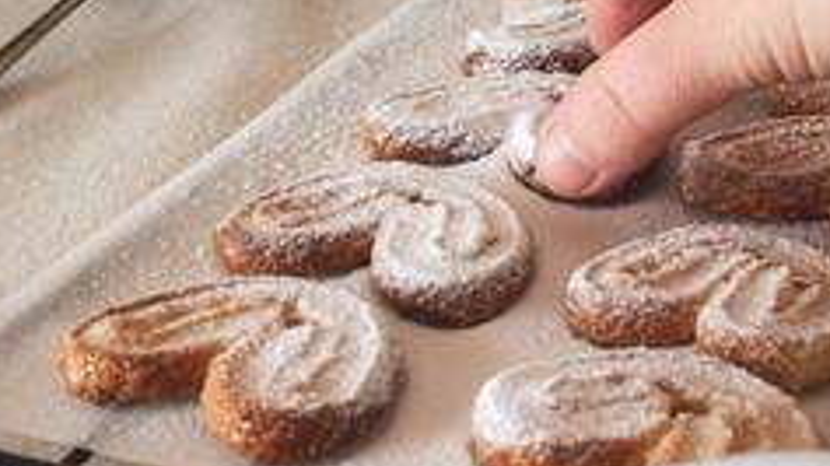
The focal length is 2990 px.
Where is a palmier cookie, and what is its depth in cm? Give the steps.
Location: (625, 418)
Opposite edges: (474, 425), (796, 408)
Apparent span = sqrt((796 - 474)^2 + (425 - 408)^2) = 322 px
Actual span ≈ 6.6 cm
Depth = focal length * actual span / apparent span = 2990 * 6.6 / 322 = 61.3 cm
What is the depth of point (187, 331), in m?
0.639
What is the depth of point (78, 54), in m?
0.794
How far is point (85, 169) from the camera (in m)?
0.729
